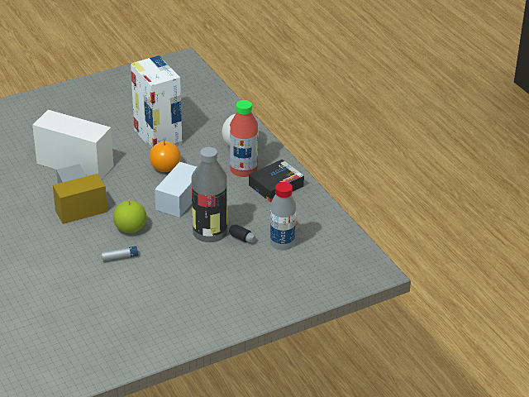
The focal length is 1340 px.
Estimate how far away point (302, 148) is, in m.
4.014
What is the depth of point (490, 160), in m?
3.979
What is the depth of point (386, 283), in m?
2.379
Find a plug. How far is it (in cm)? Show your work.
Location: (241, 233)
Edge pixels: (230, 228), (255, 239)
Apparent size = √((255 - 230)² + (239 - 228)²) = 27 px
Physical size ≈ 5.2 cm
Distance = focal length · physical size / apparent size = 1340 · 5.2 / 27 = 258.1 cm
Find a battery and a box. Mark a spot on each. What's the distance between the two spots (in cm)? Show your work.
Battery: at (119, 253), depth ≈ 241.0 cm
Box: at (175, 190), depth ≈ 250.2 cm
Gap across the image ≈ 14.8 cm
Depth gap = 250.2 - 241.0 = 9.2 cm
Straight-line distance = √(gap across the image² + depth gap²) = √(14.8² + 9.2²) = 17.4 cm
